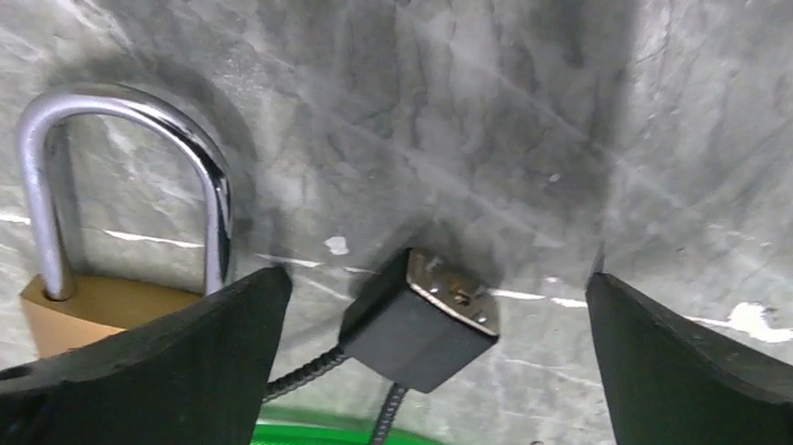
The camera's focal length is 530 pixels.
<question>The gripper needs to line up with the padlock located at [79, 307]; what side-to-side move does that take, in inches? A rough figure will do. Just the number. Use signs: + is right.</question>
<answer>-4</answer>
